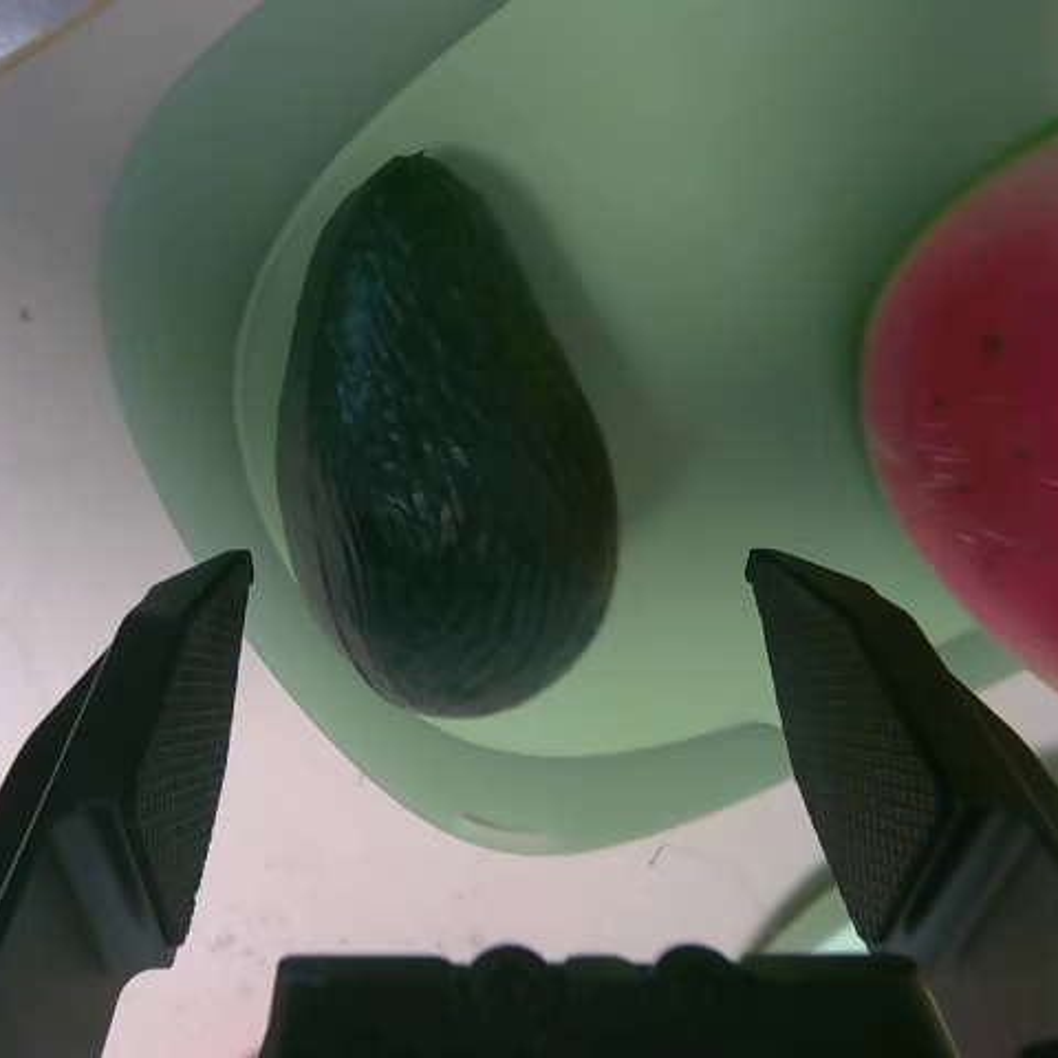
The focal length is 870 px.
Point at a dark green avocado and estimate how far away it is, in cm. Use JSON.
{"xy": [441, 461], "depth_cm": 13.7}
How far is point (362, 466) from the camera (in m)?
0.14
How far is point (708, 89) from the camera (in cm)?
15.2
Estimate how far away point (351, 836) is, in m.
0.22
